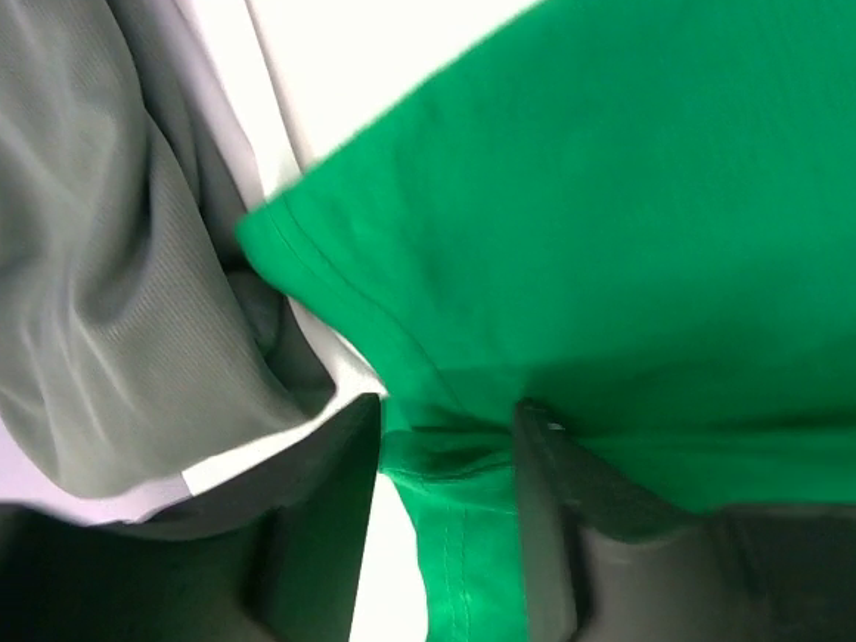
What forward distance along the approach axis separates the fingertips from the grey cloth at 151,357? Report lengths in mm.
In the pointing direction, the distance still to close between the jaws and the grey cloth at 151,357 is 8 millimetres.
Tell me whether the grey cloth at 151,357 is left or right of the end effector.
The side of the gripper that the grey cloth at 151,357 is on is the left.
